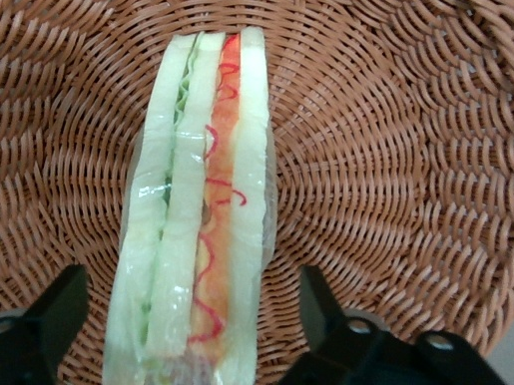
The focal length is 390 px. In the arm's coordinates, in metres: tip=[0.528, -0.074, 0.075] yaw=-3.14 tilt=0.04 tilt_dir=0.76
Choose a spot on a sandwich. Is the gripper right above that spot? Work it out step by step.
Sandwich: at (203, 205)
Spot straight below the gripper: (196, 274)
Offset right in the picture ~ 0.005 m
Offset up in the picture ~ 0.038 m
Picture right, in the arm's axes = (cos(yaw), sin(yaw)) = (cos(-3.14), sin(-3.14)) = (-1.000, -0.002)
Picture up, in the arm's axes = (-sin(yaw), cos(yaw)) = (0.002, -1.000)
Move = offset right * picture right + offset up * picture up = 0.005 * (-1.000, -0.002) + 0.038 * (0.002, -1.000) = (-0.005, -0.038) m
Target = tip + move = (0.528, -0.074) + (-0.005, -0.038) = (0.523, -0.112) m
Distance to move = sqrt((-0.005)**2 + (-0.038)**2) = 0.038 m
Lined up (within 0.02 m)? 0.038 >= 0.02, so no
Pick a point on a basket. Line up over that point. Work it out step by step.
Basket: at (401, 106)
Spot straight below the gripper: (196, 274)
Offset right in the picture ~ 0.106 m
Offset up in the picture ~ 0.066 m
Picture right, in the arm's axes = (cos(yaw), sin(yaw)) = (cos(-3.14), sin(-3.14)) = (-1.000, -0.002)
Picture up, in the arm's axes = (-sin(yaw), cos(yaw)) = (0.002, -1.000)
Move = offset right * picture right + offset up * picture up = 0.106 * (-1.000, -0.002) + 0.066 * (0.002, -1.000) = (-0.106, -0.066) m
Target = tip + move = (0.528, -0.074) + (-0.106, -0.066) = (0.422, -0.140) m
Distance to move = sqrt((-0.106)**2 + (-0.066)**2) = 0.125 m
Lined up to begin with (within 0.02 m)? 0.125 >= 0.02, so no
